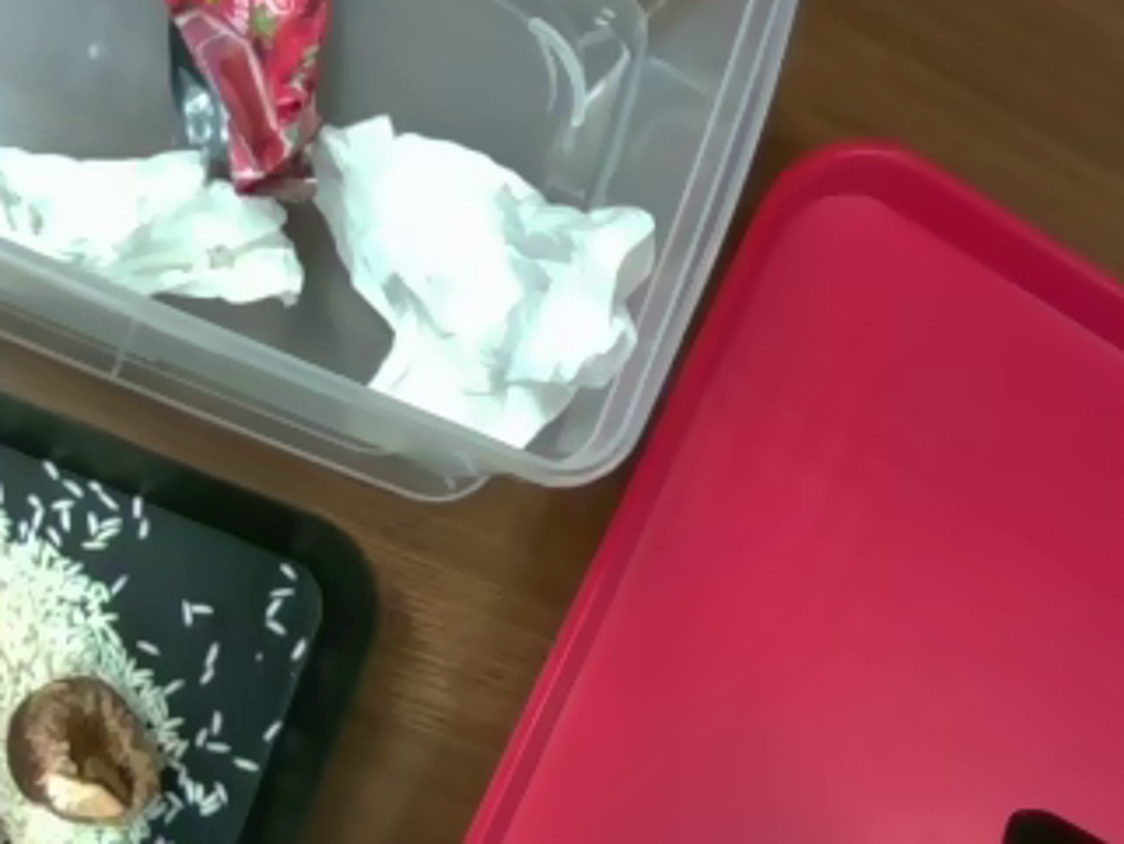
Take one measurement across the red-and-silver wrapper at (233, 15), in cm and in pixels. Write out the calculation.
Actual span: about 4.8 cm
Edge pixels: (168, 7), (328, 29)
Apparent span = sqrt((328 - 168)^2 + (29 - 7)^2) = 162 px
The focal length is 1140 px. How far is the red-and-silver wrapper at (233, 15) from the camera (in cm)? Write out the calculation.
Depth = focal length * actual span / apparent span = 1140 * 4.8 / 162 = 33.8 cm
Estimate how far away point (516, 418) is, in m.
0.304
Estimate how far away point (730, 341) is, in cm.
38.2
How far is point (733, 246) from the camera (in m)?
0.387
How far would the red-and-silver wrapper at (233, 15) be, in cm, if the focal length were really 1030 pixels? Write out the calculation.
Depth = focal length * actual span / apparent span = 1030 * 4.8 / 162 = 30.5 cm
